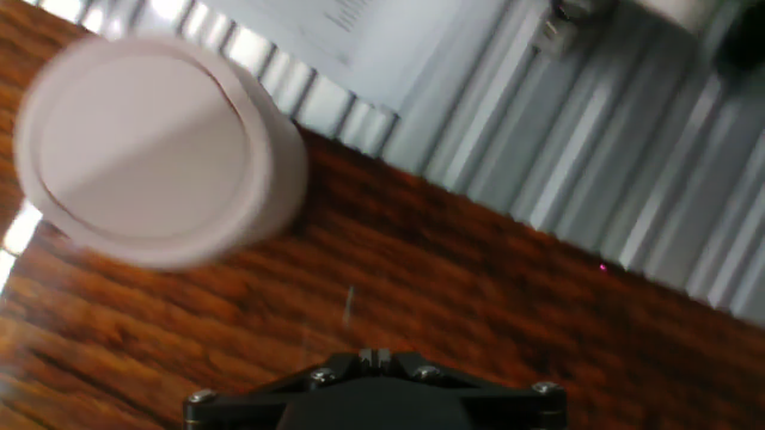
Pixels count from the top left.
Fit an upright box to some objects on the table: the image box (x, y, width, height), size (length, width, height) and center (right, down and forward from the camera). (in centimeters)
1. white round container: [14, 38, 293, 231]; [12.8, 11.7, 16.7]; [-12.4, -3.2, 36.3] cm

